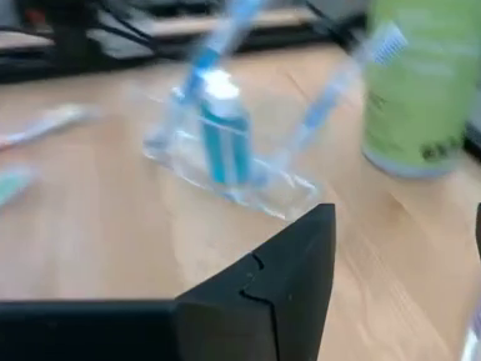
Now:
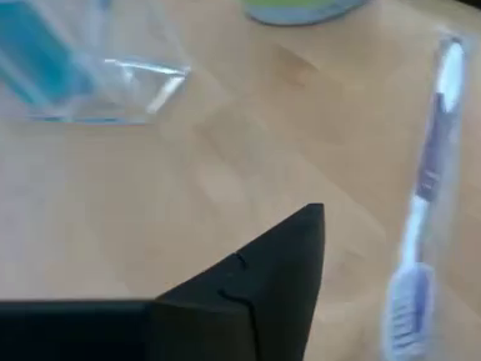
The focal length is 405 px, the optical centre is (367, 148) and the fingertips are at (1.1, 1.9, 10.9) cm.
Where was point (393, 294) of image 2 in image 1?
out of view
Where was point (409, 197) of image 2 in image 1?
[466, 332]
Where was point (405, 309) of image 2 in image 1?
out of view
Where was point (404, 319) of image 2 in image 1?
out of view
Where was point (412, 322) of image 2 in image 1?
out of view
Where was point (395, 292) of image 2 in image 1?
out of view
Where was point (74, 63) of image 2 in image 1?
[258, 166]
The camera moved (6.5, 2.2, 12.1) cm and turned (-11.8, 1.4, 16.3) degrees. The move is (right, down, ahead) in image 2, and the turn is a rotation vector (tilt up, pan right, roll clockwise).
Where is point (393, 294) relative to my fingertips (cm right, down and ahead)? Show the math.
In image 1: out of view, so can't triangulate
Estimated depth ≈ 13.6 cm
Right of the camera = (x - centre x) × depth / focal length = (393 - 367) × 13.6 / 405 = 0.9 cm
Down from the camera = (y - centre y) × depth / focal length = (294 - 148) × 13.6 / 405 = 4.9 cm
From the fingertips = (right, down, depth) - fingertips = (0.9, 4.9, 13.6) - (1.1, 1.9, 10.9) = (-0.2, 3.0, 2.7) cm
Between the fingers? no
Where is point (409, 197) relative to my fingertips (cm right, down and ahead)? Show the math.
In image 1: (466, 332)
Lens distortion: small
Corrected for the turn = (466, 332) rotated by (11.8, -1.4, -16.3) degrees = (483, 208)
Parallax in x = 483 - 409 = 74 px
Pixels from centre = 483 - 367 = 116 px
Depth = (focal length × move right - pixels from centre × move ahead) / parallax = (405 × 6.5 - 116 × 12.1) / 74 = (2632.5 - 1403.6) / 74 = 1228.9 / 74 = 16.6 cm
Right of the camera = (x - centre x) × depth / focal length = (409 - 367) × 16.6 / 405 = 1.7 cm
Down from the camera = (y - centre y) × depth / focal length = (197 - 148) × 16.6 / 405 = 2.0 cm
From the fingertips = (right, down, depth) - fingertips = (1.7, 2.0, 16.6) - (1.1, 1.9, 10.9) = (0.6, 0.1, 5.7) cm
Between the fingers? no
